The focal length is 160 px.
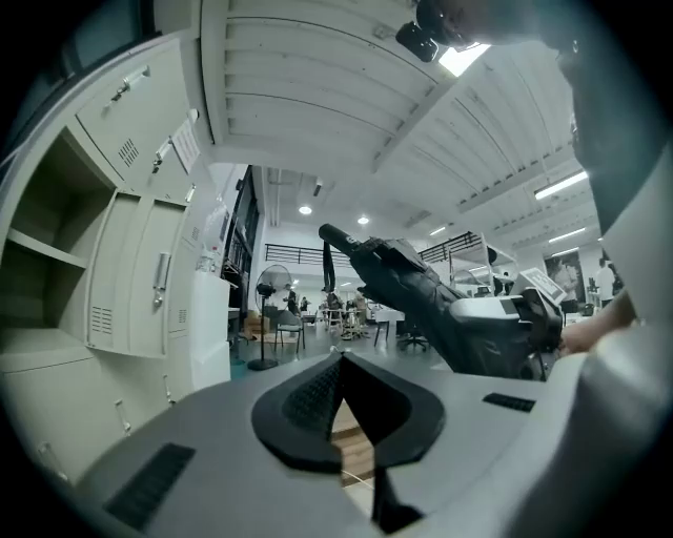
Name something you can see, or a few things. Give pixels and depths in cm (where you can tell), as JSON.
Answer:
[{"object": "umbrella", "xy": [405, 278], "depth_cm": 19.0}, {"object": "open locker", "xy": [53, 243]}]

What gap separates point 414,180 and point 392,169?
0.413 meters

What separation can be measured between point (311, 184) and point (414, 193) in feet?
11.497

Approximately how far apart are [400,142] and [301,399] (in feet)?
6.537

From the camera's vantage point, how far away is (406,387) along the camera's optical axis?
0.059 m

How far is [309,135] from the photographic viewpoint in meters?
1.416

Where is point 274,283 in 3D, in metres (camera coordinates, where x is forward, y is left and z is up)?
(2.163, 0.906, -0.211)

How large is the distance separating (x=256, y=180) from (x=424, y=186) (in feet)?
14.801

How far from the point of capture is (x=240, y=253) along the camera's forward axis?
3.900 metres

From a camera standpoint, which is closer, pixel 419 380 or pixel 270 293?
pixel 419 380

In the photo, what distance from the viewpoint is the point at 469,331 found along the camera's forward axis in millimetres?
132

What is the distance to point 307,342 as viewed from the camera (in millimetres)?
3153

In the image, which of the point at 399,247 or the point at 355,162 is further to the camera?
the point at 355,162

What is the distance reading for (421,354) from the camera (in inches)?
92.81

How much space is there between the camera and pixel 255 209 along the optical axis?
5090 millimetres

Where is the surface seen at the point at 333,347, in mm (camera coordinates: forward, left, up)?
(2890, 91, -1537)

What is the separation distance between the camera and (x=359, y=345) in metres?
3.073

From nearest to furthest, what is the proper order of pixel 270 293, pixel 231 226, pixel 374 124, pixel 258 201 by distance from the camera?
1. pixel 374 124
2. pixel 270 293
3. pixel 231 226
4. pixel 258 201
